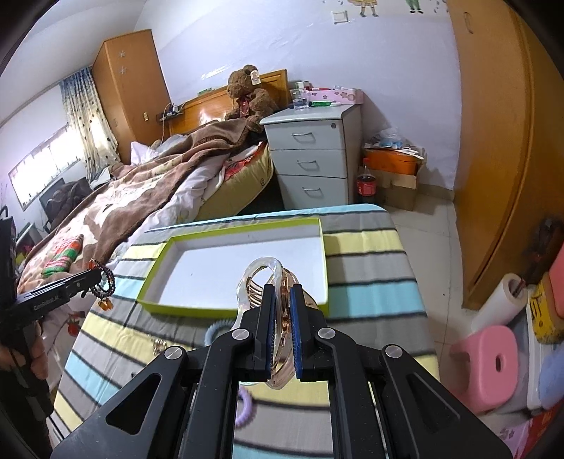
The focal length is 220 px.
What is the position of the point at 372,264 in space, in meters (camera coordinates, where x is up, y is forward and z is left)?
(-0.039, 0.280, -0.128)

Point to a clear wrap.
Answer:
(261, 279)

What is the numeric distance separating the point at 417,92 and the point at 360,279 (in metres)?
1.215

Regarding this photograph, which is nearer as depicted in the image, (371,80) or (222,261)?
(222,261)

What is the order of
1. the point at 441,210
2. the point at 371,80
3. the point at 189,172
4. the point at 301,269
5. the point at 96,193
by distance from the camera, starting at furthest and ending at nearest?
the point at 96,193
the point at 441,210
the point at 371,80
the point at 189,172
the point at 301,269

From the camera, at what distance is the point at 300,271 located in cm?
30.0

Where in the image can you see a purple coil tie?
(245, 410)

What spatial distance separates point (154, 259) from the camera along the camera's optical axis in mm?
396

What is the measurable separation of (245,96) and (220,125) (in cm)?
22.9

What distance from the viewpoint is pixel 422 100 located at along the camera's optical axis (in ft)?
2.734

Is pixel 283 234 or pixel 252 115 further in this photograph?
pixel 252 115

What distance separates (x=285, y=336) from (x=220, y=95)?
1.823m

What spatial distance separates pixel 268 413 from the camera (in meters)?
0.164

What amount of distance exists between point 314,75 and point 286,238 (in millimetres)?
1252

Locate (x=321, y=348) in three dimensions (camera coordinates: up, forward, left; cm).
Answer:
(-3.9, 6.8, -1.4)

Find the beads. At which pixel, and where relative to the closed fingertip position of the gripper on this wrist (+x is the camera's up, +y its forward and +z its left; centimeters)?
[102, 279], offset (-1.8, 7.6, 22.9)

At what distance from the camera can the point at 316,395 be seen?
171 mm

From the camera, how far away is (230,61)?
1.245 m

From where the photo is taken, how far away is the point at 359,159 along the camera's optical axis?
1.122 metres

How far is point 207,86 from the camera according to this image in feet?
4.886
